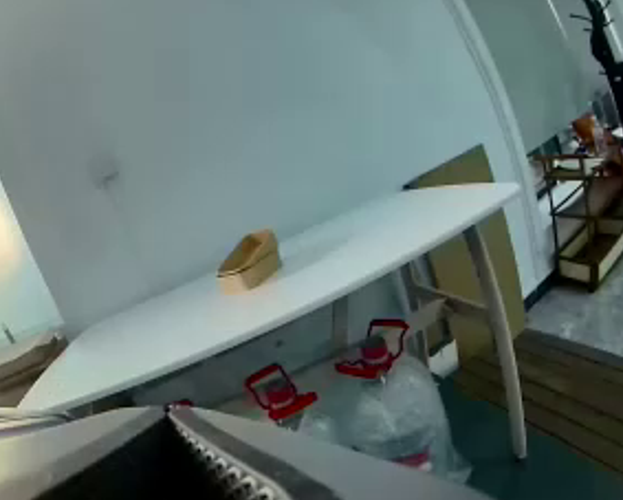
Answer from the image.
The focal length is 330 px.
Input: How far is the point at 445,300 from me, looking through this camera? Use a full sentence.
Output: The distance from the camera to the point at 445,300 is 1002 mm.
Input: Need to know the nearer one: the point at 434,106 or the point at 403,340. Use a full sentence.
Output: In the depth comparison of the point at 434,106 and the point at 403,340, the closer one is the point at 403,340.
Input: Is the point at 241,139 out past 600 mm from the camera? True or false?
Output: true
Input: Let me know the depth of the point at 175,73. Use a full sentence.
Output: The distance between the lens and the point at 175,73 is 1041 mm.
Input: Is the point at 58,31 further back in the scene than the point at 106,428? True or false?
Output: true
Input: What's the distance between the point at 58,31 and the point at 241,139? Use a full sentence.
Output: The point at 58,31 and the point at 241,139 sit about 808 mm from each other.
